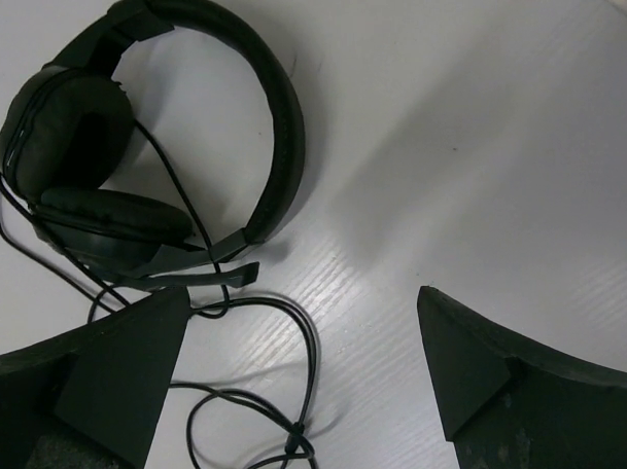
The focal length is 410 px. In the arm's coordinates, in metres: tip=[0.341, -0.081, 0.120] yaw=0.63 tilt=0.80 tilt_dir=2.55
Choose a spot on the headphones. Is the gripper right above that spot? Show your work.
Headphones: pixel (68, 125)
Going straight down, the gripper lands at: (364, 254)
Error right in the picture ≈ -0.153 m
Error up in the picture ≈ 0.075 m
Picture right, in the arm's axes = (cos(yaw), sin(yaw)) = (cos(0.63), sin(0.63)) = (0.808, 0.589)
Picture up, in the arm's axes = (-sin(yaw), cos(yaw)) = (-0.589, 0.808)
Move = error right · picture right + error up · picture up = -0.153 · (0.808, 0.589) + 0.075 · (-0.589, 0.808) = (-0.168, -0.030) m
Goal = tip + move = (0.341, -0.081) + (-0.168, -0.030) = (0.173, -0.111) m
Length of the move = √((-0.168)² + (-0.030)²) = 0.171 m
Lined up (within 0.02 m)? 0.171 ≥ 0.02, so no
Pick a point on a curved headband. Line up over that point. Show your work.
Curved headband: pixel (133, 21)
Going straight down, the gripper lands at: (364, 254)
Error right in the picture ≈ -0.129 m
Error up in the picture ≈ 0.137 m
Picture right, in the arm's axes = (cos(yaw), sin(yaw)) = (cos(0.63), sin(0.63)) = (0.808, 0.589)
Picture up, in the arm's axes = (-sin(yaw), cos(yaw)) = (-0.589, 0.808)
Move = error right · picture right + error up · picture up = -0.129 · (0.808, 0.589) + 0.137 · (-0.589, 0.808) = (-0.185, 0.035) m
Goal = tip + move = (0.341, -0.081) + (-0.185, 0.035) = (0.156, -0.046) m
Length of the move = √((-0.185)² + 0.035²) = 0.188 m
Already lined up (within 0.02 m)? 0.188 ≥ 0.02, so no
